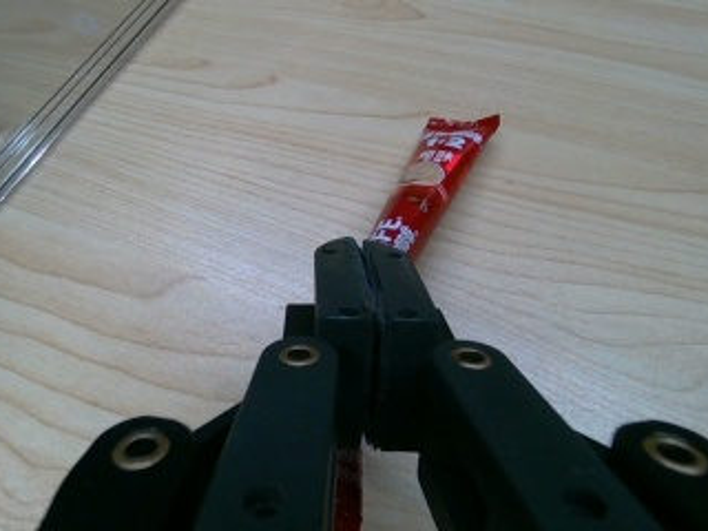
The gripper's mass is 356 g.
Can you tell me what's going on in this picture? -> A black gripper with its jaws closed is held over a light wood-grain surface, with a slim red packet lying just beyond its tips.
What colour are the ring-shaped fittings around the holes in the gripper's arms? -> Brass or gold
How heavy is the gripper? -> 356 g
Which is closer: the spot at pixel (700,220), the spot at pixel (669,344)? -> Between the spot at pixel (700,220) and the spot at pixel (669,344), the lens is nearest to the spot at pixel (669,344).
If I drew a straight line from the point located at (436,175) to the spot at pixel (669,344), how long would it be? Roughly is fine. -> Straight-line distance, the point located at (436,175) to the spot at pixel (669,344): 8 cm.
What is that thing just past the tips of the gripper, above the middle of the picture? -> It's a slim, shiny packet with printed lettering on it.
